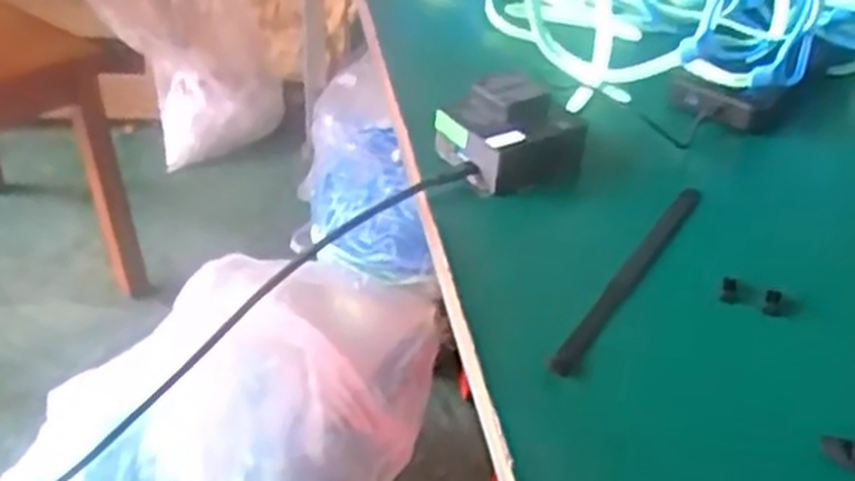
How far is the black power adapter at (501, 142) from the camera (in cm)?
61.8
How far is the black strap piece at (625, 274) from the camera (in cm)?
54.9
